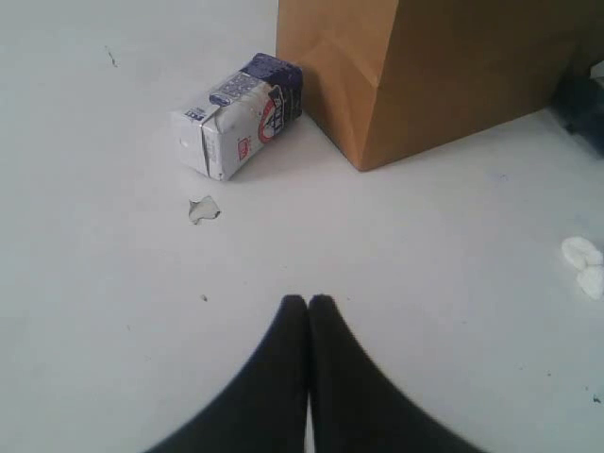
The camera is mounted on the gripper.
the small white-blue carton span across (cm)	5.2
object length the small white-blue carton (cm)	11.0
distance camera to the small white-blue carton (cm)	30.6
